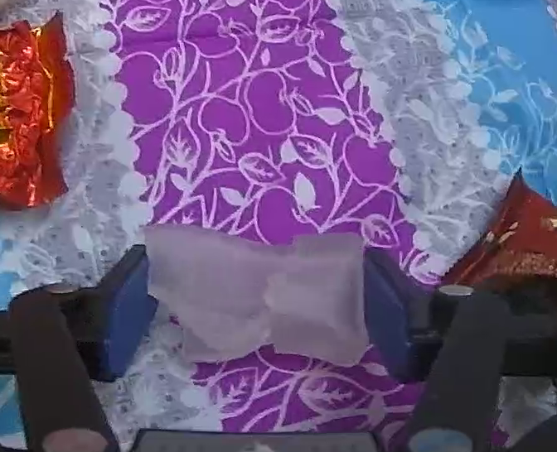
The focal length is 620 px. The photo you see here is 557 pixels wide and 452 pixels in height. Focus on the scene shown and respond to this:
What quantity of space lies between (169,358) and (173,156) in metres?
0.058

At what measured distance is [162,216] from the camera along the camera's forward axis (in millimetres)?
171

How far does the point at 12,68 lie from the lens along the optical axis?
6.00 inches

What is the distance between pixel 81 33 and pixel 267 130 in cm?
6.5

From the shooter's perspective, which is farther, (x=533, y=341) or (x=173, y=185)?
(x=173, y=185)

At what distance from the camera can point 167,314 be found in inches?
6.32

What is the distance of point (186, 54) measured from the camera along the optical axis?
186 mm

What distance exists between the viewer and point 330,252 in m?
0.158

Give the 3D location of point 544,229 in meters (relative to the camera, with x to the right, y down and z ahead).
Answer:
(0.080, 0.003, 0.177)

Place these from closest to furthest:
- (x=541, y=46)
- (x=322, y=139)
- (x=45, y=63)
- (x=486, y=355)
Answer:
(x=486, y=355), (x=45, y=63), (x=322, y=139), (x=541, y=46)

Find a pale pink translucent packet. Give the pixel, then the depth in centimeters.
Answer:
(260, 292), 15.4 centimeters

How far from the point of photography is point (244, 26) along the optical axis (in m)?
0.196

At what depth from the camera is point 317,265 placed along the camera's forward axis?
155 millimetres

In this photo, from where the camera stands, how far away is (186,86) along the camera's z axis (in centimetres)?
18.2

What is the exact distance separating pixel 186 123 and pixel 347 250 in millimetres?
61

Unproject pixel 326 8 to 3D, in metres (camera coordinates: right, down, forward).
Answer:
(0.017, -0.076, 0.208)

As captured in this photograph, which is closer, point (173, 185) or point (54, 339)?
point (54, 339)

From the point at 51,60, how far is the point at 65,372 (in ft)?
0.355
